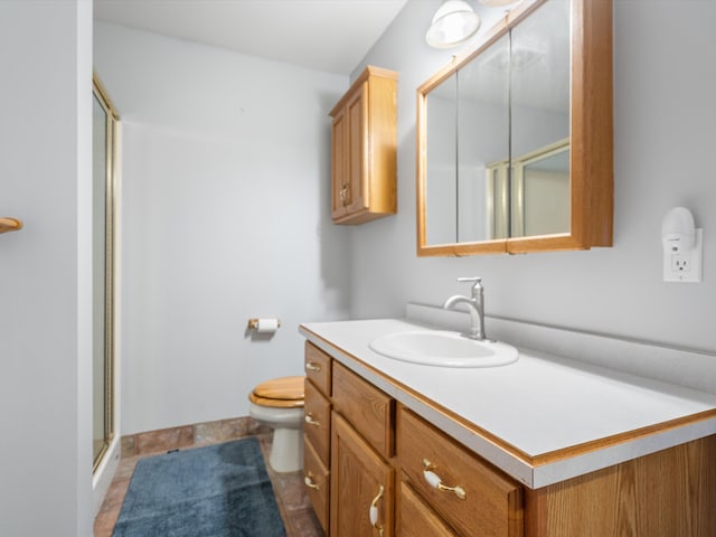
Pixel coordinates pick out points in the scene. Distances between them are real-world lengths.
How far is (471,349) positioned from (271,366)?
160 centimetres

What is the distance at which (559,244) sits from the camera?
40.0 inches

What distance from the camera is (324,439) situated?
4.47 ft

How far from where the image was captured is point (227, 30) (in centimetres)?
216

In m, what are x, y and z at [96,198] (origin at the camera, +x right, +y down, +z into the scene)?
(-1.24, -0.33, 1.76)

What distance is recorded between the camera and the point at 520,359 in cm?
104

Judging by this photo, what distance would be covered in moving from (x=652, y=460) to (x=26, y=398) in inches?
61.1

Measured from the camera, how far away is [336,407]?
1.26 m

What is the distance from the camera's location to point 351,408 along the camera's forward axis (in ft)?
3.67

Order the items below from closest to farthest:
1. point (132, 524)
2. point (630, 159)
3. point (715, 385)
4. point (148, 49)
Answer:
point (715, 385) < point (630, 159) < point (132, 524) < point (148, 49)

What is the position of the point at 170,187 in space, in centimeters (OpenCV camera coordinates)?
(-113, -49, 223)

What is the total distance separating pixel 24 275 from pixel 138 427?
142cm

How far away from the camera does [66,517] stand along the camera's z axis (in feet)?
3.67

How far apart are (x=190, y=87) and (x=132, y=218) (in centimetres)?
88

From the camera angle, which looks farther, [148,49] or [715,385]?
[148,49]

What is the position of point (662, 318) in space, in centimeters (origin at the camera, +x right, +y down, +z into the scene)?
(70, 12, 86)

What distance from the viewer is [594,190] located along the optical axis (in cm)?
94

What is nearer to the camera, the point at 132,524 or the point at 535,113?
the point at 535,113

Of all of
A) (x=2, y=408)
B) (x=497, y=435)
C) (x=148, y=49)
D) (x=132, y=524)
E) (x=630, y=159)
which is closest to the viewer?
(x=497, y=435)

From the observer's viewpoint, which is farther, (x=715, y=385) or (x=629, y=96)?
(x=629, y=96)

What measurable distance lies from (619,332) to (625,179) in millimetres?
387

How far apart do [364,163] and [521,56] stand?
0.93 metres

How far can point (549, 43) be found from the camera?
3.51 feet
